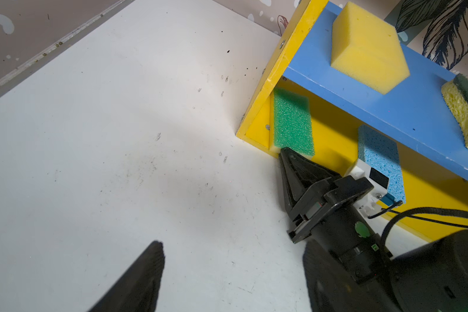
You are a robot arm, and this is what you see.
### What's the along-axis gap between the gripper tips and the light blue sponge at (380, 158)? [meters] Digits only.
0.232

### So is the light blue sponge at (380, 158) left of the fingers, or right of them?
right

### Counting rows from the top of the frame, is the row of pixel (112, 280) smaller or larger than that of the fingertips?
larger

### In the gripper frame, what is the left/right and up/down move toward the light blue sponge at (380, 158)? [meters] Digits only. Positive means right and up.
[0.259, -0.104]

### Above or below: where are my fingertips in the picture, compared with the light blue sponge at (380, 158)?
below

